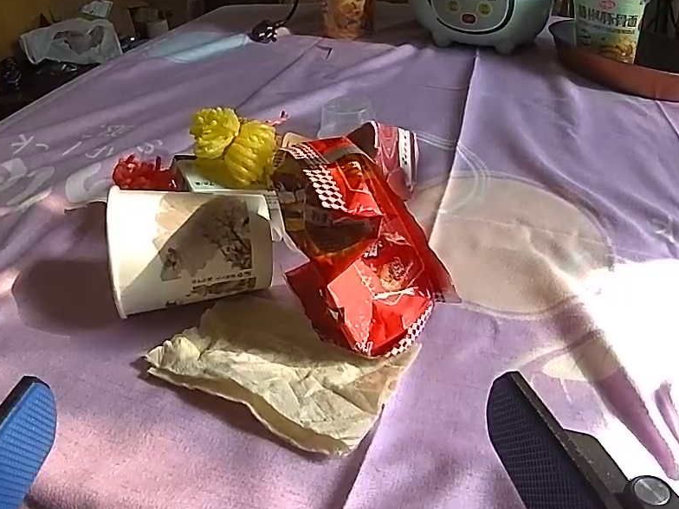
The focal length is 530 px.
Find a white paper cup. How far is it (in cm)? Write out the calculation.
Pixel: (185, 251)
Edges: (108, 251), (272, 247)
Apparent span = √((272 − 108)² + (251 − 247)²) = 164 px
True span ≈ 8.3 cm
Depth = focal length × true span / apparent span = 530 × 8.3 / 164 = 26.8 cm
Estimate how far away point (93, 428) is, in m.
0.215
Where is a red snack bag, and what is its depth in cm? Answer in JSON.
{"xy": [358, 265], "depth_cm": 22.9}
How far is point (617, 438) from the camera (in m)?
0.189
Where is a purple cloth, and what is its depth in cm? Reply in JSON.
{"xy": [431, 478], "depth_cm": 18.2}
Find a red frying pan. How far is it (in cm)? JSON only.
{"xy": [644, 69], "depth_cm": 48.1}
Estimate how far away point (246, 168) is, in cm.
31.0
